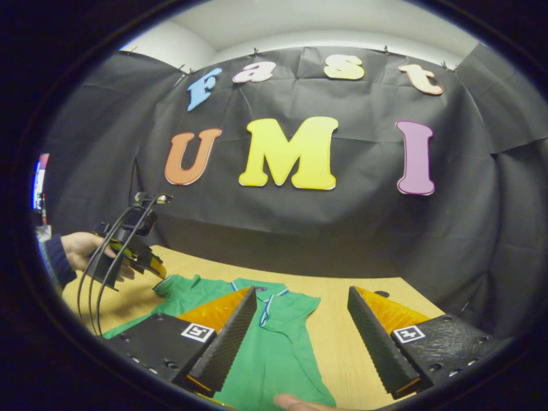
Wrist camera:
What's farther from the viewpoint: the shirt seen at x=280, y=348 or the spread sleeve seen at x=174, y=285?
the spread sleeve
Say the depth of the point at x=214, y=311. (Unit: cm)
9.8 cm
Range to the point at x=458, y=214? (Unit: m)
0.410 m
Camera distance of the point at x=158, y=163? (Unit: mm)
803 mm
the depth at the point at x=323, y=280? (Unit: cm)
58.7 cm
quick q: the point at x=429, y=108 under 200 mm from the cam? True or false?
false
